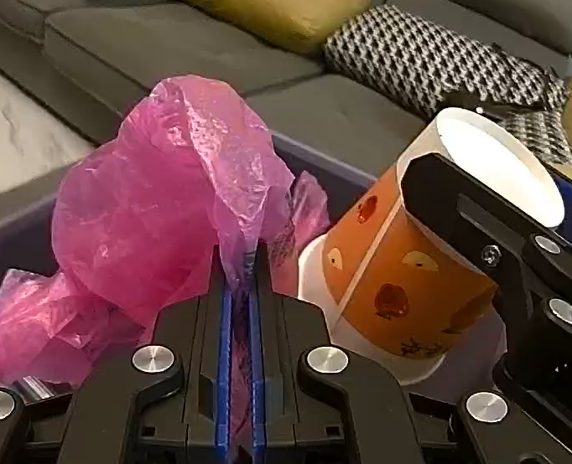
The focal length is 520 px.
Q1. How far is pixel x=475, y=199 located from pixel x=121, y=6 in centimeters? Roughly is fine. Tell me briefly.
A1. Straight line: 157 centimeters.

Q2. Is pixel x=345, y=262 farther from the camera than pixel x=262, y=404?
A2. Yes

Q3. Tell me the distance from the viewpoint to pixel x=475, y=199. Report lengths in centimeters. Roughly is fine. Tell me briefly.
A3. 13 centimeters.

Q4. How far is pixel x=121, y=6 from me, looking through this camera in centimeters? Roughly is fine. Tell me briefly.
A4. About 142 centimeters from the camera.

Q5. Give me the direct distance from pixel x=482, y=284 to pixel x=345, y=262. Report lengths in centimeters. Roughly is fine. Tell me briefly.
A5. Somewhere around 5 centimeters.

